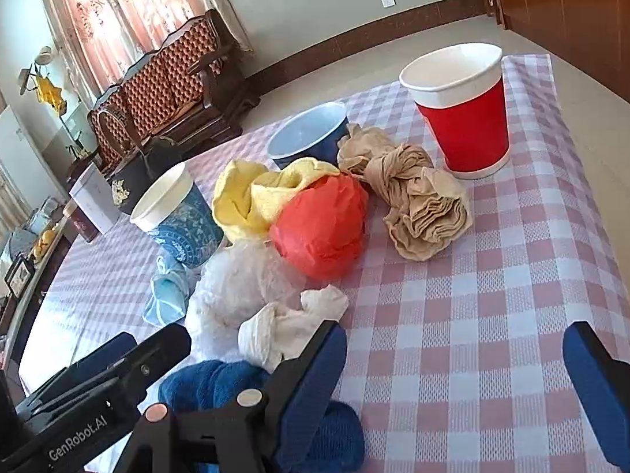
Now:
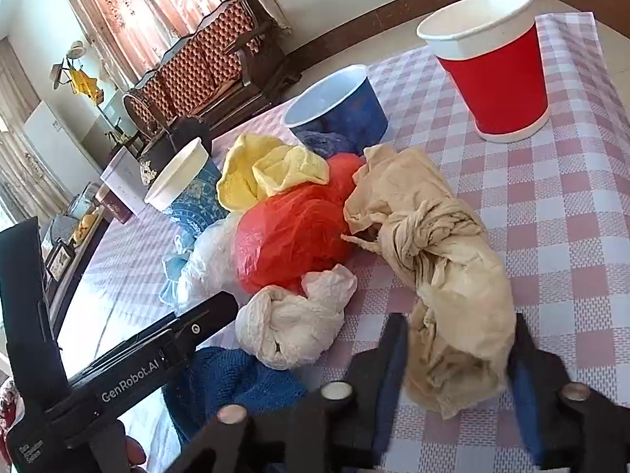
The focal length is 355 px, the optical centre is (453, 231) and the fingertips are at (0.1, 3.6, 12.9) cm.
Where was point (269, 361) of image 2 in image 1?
[274, 369]
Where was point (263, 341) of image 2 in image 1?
[270, 351]
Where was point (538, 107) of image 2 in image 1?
[501, 148]
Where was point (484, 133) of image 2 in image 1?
[453, 171]
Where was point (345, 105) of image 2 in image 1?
[327, 141]
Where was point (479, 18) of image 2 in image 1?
[455, 70]
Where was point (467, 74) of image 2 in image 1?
[442, 120]
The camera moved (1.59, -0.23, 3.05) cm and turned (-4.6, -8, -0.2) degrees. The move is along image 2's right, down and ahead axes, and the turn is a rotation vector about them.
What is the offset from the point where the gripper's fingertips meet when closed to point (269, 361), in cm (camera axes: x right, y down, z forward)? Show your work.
Same point in image 1: (274, 369)
Lens distortion: large, but it has little effect on this depth
With the camera's turn undone = (274, 369) rotated by (4.6, 8, 0.2) degrees = (336, 330)
Shift in x = 336 − 269 = 67 px
Pixels from centre = 336 − 453 = -117 px
Depth = (focal length × move right − pixels from centre × move ahead) / shift = (355 × 1.59 − (-117) × 3.05) / 67 = (564.45 − (-356.85)) / 67 = 921.3 / 67 = 13.8 cm
Right of the camera ≈ -8.4 cm
Down from the camera ≈ 5.8 cm
Offset = (right, down, depth) − fingertips = (-8.4, 5.8, 13.8) − (0.1, 3.6, 12.9) = (-8.5, 2.2, 0.9) cm
Between the fingers? no
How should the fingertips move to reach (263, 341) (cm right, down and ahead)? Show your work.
Same point in image 1: (270, 351)
Lens distortion: large, but it has little effect on this depth
With the camera's turn undone = (270, 351) rotated by (4.6, 8, 0.2) degrees = (332, 314)
Shift in x = 332 − 263 = 69 px
Pixels from centre = 332 − 453 = -121 px
Depth = (focal length × move right − pixels from centre × move ahead) / shift = (355 × 1.59 − (-121) × 3.05) / 69 = (564.45 − (-369.05)) / 69 = 933.5 / 69 = 13.5 cm
Right of the camera ≈ -8.4 cm
Down from the camera ≈ 4.8 cm
Offset = (right, down, depth) − fingertips = (-8.4, 4.8, 13.5) − (0.1, 3.6, 12.9) = (-8.5, 1.2, 0.6) cm
Between the fingers? no
